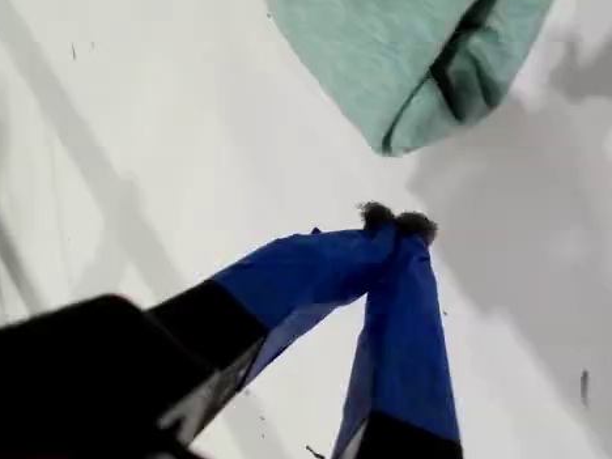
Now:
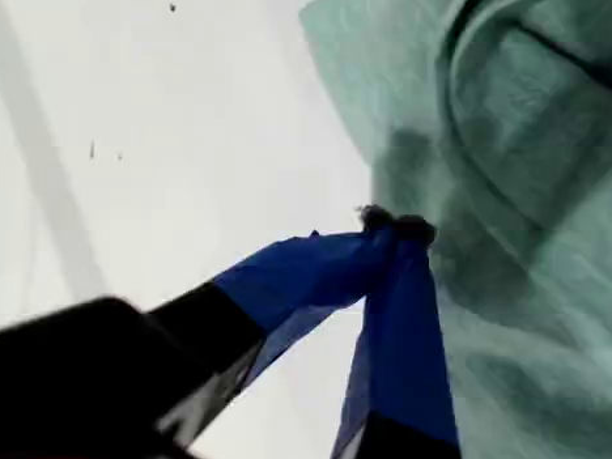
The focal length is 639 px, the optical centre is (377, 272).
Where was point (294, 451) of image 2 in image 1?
[272, 211]
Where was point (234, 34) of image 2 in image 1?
out of view
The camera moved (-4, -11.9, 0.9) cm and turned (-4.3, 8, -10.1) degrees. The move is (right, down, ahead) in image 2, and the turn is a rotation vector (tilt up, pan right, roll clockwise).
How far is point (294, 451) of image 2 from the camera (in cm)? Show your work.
In image 1: (272, 211)
Lens distortion: small
Corrected for the turn = (272, 211) rotated by (4.3, -8, 10.1) degrees = (194, 133)
Disparity in y = 133 - 451 = -318 px
Pixels from centre = 133 - 272 = -139 px
Depth = (focal length · move down - pixels from centre · move ahead) / disparity = (639 · (-11.9) - (-139) · 0.9) / (-318) = (-7604.1 - (-125.1)) / (-318) = -7479 / (-318) = 23.5 cm
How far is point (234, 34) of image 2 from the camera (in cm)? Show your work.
In image 1: out of view, so can't triangulate
Depth by eye ≈ 21.2 cm
